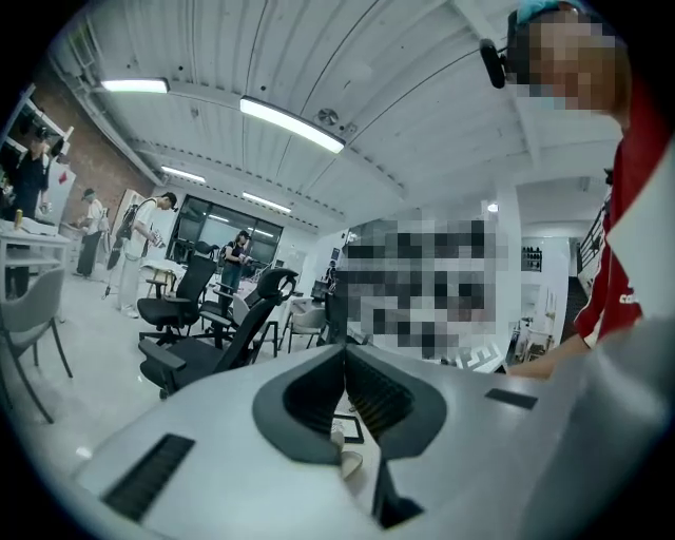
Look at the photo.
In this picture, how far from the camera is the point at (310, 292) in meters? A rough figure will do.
5.1 m

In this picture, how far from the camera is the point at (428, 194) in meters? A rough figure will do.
2.4 m

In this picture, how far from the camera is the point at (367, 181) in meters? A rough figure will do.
2.5 m

